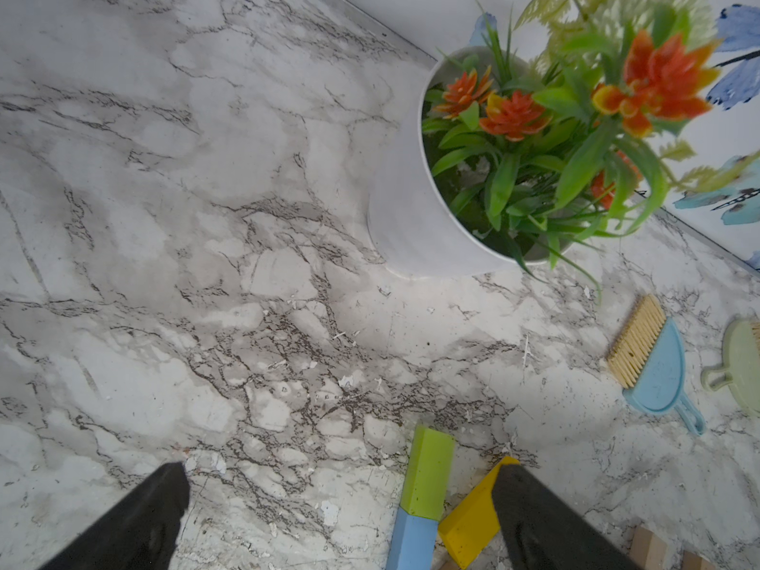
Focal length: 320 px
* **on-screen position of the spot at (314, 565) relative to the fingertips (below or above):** Below.
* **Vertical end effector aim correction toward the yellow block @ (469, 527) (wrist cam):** Down.
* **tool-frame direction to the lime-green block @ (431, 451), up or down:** Down.
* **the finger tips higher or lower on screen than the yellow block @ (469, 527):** Higher.
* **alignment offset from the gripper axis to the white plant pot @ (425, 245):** 5.5 centimeters to the right; 2.1 centimeters up.
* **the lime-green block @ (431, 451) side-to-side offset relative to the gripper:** 7.5 centimeters to the right.
